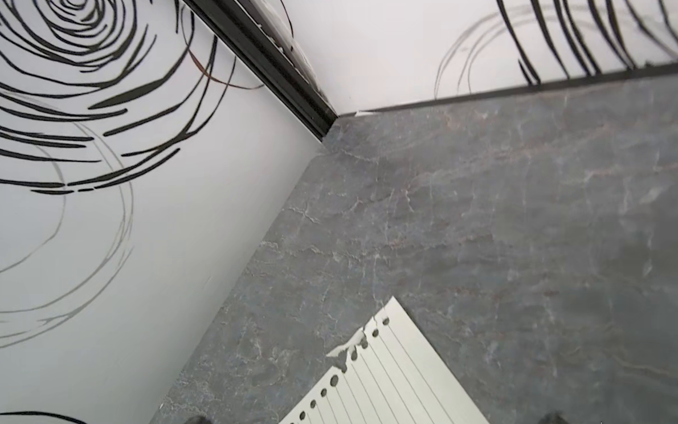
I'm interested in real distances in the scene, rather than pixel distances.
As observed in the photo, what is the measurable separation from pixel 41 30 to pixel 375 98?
0.310 meters

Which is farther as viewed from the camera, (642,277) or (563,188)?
(563,188)

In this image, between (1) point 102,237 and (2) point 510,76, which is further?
(1) point 102,237

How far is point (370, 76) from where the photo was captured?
413 mm

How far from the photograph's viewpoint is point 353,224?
31.5 cm

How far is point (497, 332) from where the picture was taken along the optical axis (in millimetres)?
185

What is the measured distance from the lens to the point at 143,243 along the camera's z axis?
416 millimetres

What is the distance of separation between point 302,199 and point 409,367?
8.90 inches

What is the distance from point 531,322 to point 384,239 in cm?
12.5

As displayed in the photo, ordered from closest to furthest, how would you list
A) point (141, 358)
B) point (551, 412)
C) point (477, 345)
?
point (551, 412) → point (477, 345) → point (141, 358)

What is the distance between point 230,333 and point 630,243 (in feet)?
1.018

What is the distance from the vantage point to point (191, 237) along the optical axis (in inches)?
17.32

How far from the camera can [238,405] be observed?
29.2cm

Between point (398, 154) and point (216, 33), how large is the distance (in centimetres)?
25.3

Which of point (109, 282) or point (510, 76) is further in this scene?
point (109, 282)

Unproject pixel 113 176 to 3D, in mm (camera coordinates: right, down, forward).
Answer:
(-218, -32, 398)

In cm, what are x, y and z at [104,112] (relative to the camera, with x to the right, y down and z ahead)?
(-22.2, -8.9, 39.1)

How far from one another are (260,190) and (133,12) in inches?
8.11

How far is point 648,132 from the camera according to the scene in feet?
0.606

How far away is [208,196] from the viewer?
1.469ft

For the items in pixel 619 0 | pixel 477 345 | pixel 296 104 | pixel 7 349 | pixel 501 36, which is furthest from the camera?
pixel 296 104

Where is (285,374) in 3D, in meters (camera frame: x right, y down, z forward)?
(-0.037, 0.107, 0.274)

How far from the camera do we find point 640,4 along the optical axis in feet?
0.700
